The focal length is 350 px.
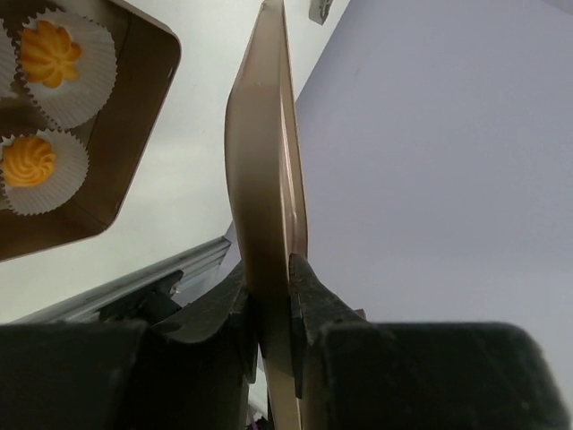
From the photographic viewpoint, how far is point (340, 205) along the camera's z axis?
30.67 inches

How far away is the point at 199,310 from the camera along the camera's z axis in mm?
85

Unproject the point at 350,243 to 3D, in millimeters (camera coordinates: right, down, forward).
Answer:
(137, 52, 784)

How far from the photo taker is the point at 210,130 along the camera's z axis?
48.9cm

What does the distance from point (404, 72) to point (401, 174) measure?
20.5 centimetres

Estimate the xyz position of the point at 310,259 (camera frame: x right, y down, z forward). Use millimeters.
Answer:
(49, 92, 818)

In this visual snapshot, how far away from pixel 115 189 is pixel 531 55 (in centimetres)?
73.8

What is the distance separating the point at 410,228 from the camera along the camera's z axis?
0.742m

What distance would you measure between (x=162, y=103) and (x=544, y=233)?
0.722 metres

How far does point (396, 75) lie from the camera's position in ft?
2.325

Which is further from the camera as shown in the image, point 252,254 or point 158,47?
point 158,47

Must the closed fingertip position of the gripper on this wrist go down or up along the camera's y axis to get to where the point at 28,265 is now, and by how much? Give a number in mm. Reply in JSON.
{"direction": "down", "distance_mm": 28}

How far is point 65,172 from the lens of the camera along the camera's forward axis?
0.286 m

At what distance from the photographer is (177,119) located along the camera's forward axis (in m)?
0.410

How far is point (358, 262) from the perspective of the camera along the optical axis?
784 mm

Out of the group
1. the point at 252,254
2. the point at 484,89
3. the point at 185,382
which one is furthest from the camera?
the point at 484,89

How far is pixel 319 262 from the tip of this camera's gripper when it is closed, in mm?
672

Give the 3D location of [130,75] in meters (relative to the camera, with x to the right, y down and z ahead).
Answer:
(-0.131, -0.119, 0.286)

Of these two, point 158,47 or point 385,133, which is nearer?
point 158,47

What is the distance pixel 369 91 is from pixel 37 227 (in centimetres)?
64.4

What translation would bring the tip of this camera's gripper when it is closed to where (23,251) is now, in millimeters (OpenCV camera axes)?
(-183, 6, 97)

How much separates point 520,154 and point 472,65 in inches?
7.65

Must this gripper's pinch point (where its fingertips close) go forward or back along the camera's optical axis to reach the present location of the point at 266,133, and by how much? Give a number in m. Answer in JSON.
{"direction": "back", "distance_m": 0.067}

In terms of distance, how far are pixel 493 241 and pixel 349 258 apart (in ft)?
0.961

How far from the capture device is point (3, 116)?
9.14 inches

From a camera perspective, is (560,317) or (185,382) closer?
(185,382)

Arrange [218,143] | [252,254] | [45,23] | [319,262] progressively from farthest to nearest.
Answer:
[319,262], [218,143], [45,23], [252,254]
